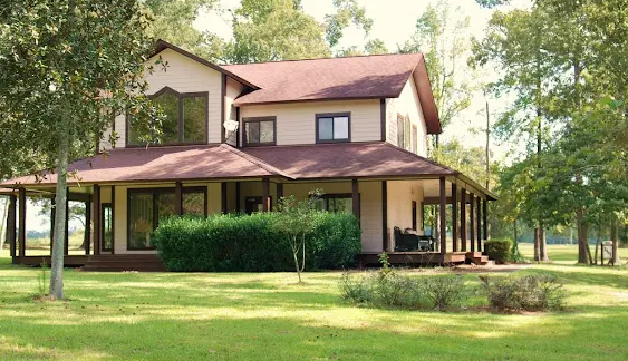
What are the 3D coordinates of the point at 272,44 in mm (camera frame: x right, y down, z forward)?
(-2598, -8601, 50402)

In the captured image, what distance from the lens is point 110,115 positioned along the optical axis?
14.4 metres

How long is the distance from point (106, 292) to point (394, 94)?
14.7m

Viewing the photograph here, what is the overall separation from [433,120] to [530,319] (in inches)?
1009

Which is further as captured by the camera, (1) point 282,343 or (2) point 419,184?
(2) point 419,184

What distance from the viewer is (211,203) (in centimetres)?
2836

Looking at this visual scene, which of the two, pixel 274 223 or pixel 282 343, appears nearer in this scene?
pixel 282 343

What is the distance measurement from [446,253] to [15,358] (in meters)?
18.7

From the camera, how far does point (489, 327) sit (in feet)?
38.1

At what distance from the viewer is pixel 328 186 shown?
2830 centimetres

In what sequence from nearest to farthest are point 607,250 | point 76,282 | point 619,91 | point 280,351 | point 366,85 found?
1. point 280,351
2. point 76,282
3. point 619,91
4. point 366,85
5. point 607,250

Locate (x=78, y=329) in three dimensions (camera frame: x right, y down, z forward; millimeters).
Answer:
(-3114, 1970, 10592)

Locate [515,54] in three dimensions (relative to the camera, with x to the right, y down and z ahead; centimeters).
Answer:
(1093, -685, 4341)

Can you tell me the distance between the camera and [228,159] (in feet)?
86.1

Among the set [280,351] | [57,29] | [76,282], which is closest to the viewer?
[280,351]

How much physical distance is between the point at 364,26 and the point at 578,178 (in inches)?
1072

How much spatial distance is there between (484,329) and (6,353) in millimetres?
6357

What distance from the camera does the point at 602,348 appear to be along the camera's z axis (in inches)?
397

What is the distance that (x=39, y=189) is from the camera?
96.0ft

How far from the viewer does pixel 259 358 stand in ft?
29.2

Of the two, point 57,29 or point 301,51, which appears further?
point 301,51

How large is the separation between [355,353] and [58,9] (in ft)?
26.8

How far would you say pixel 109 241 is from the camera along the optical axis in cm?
3042
